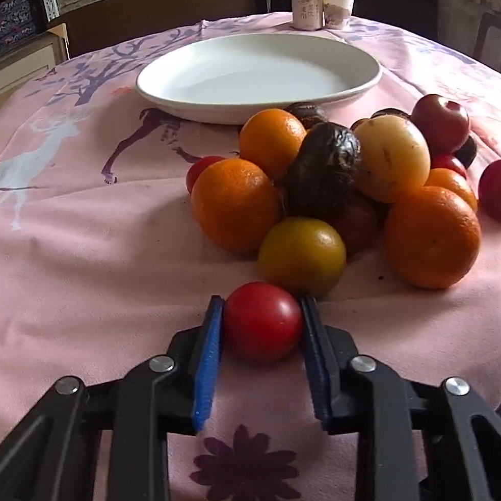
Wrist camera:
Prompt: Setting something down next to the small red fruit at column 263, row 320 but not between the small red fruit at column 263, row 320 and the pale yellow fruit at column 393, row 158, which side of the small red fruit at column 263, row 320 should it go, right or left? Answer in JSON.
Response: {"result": "left"}

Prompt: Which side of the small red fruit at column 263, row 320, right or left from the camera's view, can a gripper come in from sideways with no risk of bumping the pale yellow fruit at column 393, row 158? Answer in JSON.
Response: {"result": "left"}

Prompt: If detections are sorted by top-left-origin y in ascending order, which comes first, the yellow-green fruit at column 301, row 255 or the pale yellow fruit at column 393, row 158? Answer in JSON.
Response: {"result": "the pale yellow fruit"}

